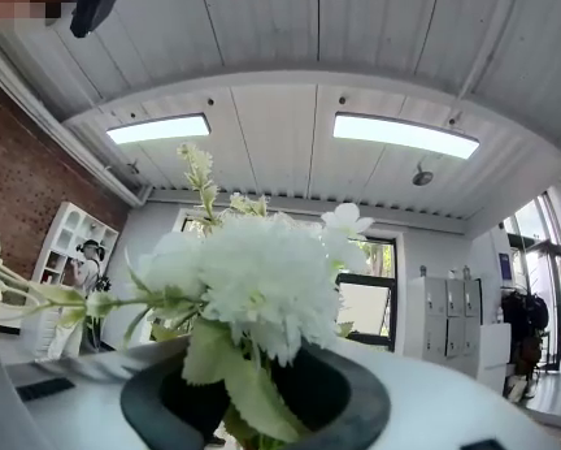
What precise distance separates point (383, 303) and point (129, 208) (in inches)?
187.70

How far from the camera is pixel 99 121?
1.753 metres

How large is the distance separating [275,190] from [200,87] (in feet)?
5.714

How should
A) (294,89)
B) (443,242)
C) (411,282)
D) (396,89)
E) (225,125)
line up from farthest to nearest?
(443,242), (411,282), (225,125), (294,89), (396,89)

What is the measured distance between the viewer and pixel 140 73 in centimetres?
128.7

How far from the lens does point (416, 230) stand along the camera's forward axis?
2754 millimetres

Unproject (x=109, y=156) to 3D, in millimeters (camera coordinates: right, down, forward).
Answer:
(-2703, -1134, 2401)

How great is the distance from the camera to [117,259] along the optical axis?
2.806m

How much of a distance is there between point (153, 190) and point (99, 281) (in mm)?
2046

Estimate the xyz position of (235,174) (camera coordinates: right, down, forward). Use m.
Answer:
(-0.609, -0.694, 2.616)

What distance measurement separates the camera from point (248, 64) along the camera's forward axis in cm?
125.3

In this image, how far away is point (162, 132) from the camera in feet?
4.960

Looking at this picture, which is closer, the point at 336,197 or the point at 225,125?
the point at 225,125

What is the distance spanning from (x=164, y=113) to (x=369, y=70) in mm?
1945

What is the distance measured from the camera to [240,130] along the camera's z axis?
1910 mm

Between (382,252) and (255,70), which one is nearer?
(255,70)

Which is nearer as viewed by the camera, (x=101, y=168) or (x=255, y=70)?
(x=255, y=70)

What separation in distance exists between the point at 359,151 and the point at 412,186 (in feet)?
3.085

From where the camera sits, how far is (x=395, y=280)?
2707mm

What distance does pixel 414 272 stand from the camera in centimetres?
248.5

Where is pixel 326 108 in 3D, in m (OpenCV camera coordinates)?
(0.416, -1.015, 1.580)

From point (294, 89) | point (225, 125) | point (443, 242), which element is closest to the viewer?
point (294, 89)

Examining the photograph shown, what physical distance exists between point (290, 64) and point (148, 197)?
10.859ft
